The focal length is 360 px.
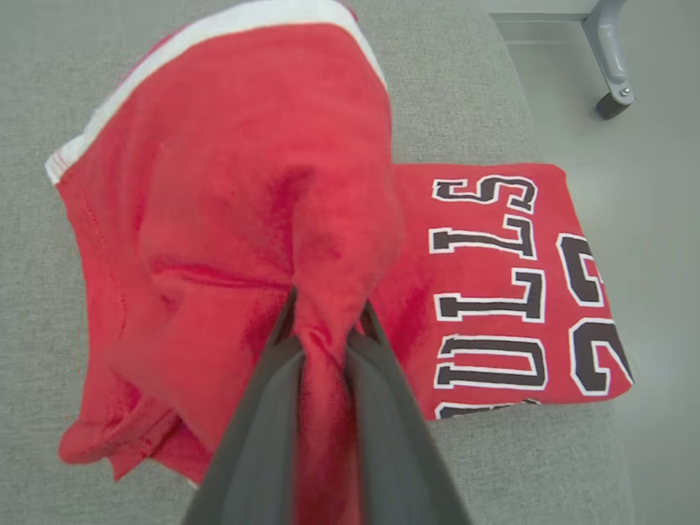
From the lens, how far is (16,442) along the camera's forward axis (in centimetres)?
15.2

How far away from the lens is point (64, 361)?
6.42 inches

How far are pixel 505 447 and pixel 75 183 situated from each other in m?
0.257

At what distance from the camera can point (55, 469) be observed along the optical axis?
0.502 ft

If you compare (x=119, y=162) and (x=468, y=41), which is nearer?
(x=119, y=162)

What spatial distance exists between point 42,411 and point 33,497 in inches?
1.54

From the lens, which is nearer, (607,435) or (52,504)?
(52,504)

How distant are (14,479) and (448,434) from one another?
0.705ft

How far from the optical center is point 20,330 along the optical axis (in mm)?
162

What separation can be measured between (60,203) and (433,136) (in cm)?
22.1

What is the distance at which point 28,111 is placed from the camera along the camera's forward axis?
19.0 centimetres

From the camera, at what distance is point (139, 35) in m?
0.224

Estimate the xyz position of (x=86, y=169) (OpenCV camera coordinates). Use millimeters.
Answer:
(-125, -44, 157)

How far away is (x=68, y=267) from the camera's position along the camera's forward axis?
17.3cm

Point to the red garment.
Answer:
(233, 182)

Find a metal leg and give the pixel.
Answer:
[607, 65]

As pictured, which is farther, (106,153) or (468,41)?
(468,41)

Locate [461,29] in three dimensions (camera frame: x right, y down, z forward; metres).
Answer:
(0.078, -0.162, 0.257)

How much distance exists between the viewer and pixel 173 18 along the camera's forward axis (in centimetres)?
23.3
